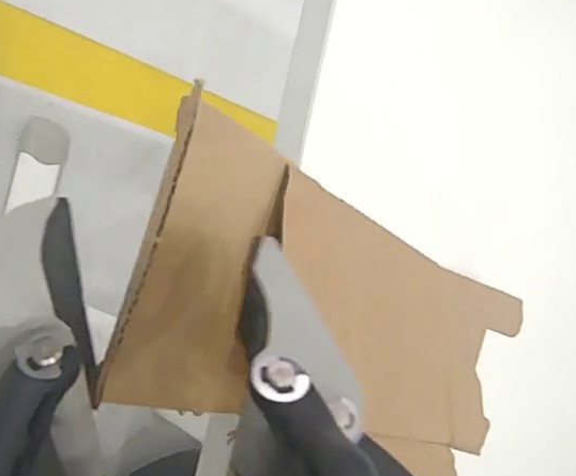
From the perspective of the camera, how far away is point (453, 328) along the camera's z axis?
242 mm

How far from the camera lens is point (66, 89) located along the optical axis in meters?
0.708

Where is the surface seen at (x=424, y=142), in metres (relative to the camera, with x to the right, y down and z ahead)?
(0.053, -0.038, 0.219)

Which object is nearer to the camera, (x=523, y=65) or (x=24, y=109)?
(x=523, y=65)

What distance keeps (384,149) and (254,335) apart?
0.109 meters

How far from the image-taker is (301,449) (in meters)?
0.079

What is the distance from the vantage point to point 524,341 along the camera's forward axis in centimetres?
32.1

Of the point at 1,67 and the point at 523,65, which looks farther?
the point at 1,67

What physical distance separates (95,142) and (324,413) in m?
0.742

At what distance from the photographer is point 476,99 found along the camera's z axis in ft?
0.815

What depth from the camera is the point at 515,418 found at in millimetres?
331

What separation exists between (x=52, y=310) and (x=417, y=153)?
0.531ft

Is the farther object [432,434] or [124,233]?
[124,233]

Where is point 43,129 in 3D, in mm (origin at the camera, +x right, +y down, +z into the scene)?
(-338, -154, 669)

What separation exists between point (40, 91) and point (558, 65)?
0.624m

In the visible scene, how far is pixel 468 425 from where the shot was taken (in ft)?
0.862

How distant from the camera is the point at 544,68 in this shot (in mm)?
303

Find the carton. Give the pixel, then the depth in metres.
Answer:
[373, 288], 0.190 metres
